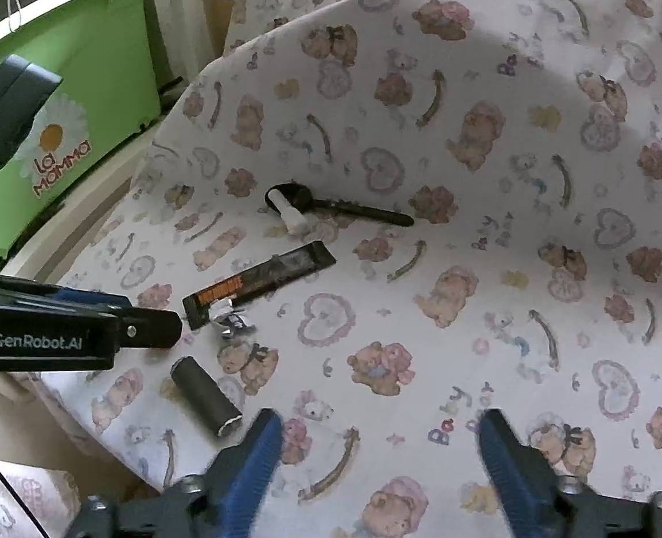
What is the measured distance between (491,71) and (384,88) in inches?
2.66

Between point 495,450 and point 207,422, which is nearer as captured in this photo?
point 495,450

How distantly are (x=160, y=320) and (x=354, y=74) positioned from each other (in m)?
0.18

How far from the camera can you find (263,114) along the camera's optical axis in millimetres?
251

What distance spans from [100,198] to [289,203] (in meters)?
0.30

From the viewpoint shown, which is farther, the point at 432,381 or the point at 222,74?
the point at 222,74

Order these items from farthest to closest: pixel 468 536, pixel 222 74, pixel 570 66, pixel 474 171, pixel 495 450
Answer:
pixel 222 74
pixel 474 171
pixel 570 66
pixel 468 536
pixel 495 450

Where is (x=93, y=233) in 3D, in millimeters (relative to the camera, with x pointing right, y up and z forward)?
(-313, 58, 385)

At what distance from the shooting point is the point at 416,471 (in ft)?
0.43

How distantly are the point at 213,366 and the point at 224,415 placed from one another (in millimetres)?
41

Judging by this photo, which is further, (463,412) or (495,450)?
(463,412)

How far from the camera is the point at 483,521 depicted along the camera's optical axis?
10.8 centimetres

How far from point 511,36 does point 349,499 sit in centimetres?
25.3

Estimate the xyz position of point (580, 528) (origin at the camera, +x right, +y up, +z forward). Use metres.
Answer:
(0.049, -0.051, 0.042)

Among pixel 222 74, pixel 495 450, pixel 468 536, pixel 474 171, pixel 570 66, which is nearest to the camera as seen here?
pixel 495 450

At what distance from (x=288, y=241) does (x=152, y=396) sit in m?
0.14

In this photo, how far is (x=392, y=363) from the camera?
17.1 cm

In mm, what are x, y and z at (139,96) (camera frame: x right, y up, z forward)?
(-300, 274, 437)

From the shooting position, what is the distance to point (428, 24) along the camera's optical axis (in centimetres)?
16.3

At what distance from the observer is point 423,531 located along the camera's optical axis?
4.35 inches

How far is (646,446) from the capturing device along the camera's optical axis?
107 mm

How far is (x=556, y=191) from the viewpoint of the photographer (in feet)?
0.62

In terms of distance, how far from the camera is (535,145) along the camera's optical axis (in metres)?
0.18
